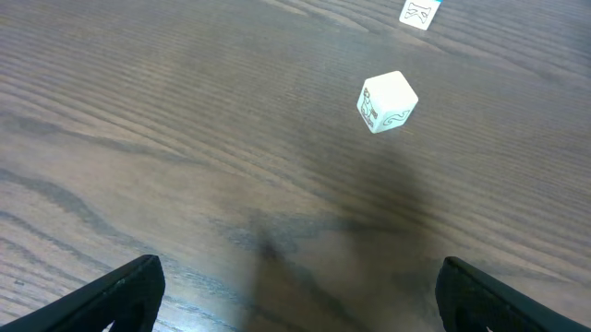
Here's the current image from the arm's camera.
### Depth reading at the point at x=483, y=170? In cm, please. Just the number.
22.2

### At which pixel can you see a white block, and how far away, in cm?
x=388, y=102, 20.7 cm

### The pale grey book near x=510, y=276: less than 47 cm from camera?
Not visible.

